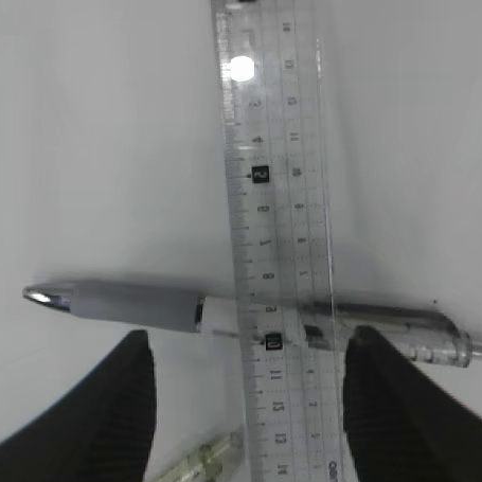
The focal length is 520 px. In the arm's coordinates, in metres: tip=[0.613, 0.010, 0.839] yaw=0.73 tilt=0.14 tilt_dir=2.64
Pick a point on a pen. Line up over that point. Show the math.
Pen: at (227, 315)
Spot straight below the gripper: (249, 281)
Offset right in the picture ≈ -0.007 m
Offset up in the picture ≈ -0.011 m
Picture right, in the arm's axes = (cos(yaw), sin(yaw)) = (cos(0.73), sin(0.73)) = (0.745, 0.667)
Picture up, in the arm's axes = (-sin(yaw), cos(yaw)) = (-0.667, 0.745)
Move = offset right * picture right + offset up * picture up = -0.007 * (0.745, 0.667) + (-0.011) * (-0.667, 0.745) = (0.002, -0.013) m
Goal = tip + move = (0.613, 0.010) + (0.002, -0.013) = (0.615, -0.003) m
Length of the move = sqrt(0.002^2 + (-0.013)^2) = 0.013 m
Lined up already (within 0.02 m)? 0.013 < 0.02, so yes
